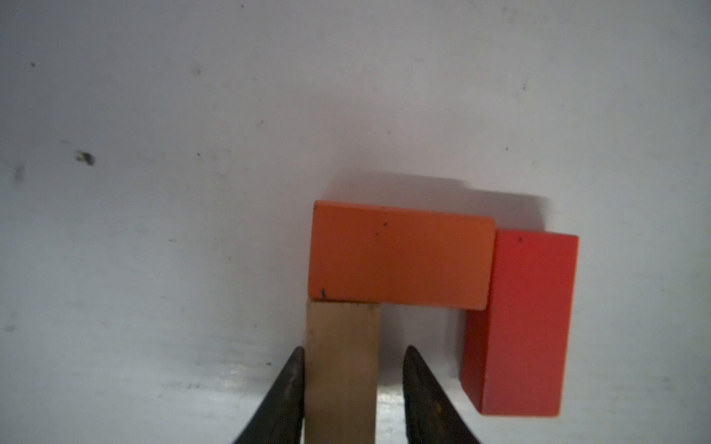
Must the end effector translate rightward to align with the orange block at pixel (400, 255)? Yes
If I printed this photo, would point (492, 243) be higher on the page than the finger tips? Yes
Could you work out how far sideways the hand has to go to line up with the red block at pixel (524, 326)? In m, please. Right 0.056 meters
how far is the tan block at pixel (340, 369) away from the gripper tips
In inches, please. 0.6 inches
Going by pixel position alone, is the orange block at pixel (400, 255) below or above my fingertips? Above
